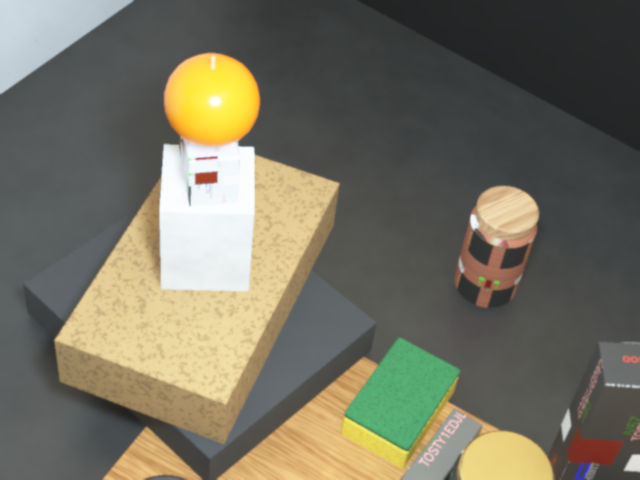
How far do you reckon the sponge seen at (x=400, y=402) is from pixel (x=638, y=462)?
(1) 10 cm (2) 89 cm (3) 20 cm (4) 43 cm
(3) 20 cm

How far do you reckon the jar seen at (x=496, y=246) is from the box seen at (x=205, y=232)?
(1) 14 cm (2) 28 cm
(2) 28 cm

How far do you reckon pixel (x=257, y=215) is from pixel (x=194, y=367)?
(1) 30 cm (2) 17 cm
(2) 17 cm

